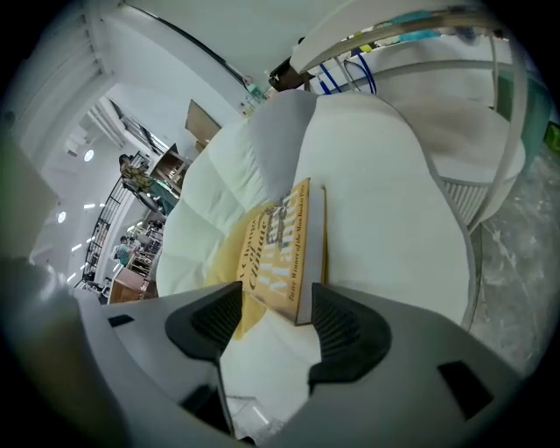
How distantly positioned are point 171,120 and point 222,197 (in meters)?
1.95

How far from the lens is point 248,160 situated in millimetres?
406

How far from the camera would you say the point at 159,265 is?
16.79 inches

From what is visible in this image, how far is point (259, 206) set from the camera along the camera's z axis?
1.375ft

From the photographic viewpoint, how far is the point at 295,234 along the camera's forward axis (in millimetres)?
146

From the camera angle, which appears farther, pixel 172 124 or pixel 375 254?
pixel 172 124

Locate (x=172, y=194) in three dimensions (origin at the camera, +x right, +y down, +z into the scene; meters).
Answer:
(-1.981, -0.494, 2.051)

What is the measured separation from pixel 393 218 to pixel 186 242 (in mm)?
600

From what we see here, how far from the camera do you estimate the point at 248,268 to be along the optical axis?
0.23m

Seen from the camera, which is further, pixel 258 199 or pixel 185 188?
pixel 185 188

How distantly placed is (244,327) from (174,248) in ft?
1.44

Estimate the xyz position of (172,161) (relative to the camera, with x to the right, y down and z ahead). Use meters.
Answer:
(-1.754, -0.986, 1.724)

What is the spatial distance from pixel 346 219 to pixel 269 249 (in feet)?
0.29

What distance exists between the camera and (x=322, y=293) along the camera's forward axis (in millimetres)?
76

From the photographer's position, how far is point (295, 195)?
0.15 m

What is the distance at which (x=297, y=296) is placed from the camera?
0.393 feet

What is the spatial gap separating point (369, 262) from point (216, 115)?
57.55 inches

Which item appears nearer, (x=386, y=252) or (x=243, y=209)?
(x=386, y=252)

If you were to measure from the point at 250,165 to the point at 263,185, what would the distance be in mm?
81

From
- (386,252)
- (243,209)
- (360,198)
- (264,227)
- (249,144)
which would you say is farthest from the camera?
(243,209)

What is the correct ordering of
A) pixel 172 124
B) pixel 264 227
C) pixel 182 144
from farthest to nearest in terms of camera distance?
pixel 182 144 → pixel 172 124 → pixel 264 227

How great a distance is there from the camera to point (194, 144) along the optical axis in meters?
1.61

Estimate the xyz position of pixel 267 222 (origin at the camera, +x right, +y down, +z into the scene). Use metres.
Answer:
(-0.020, 0.003, 0.223)
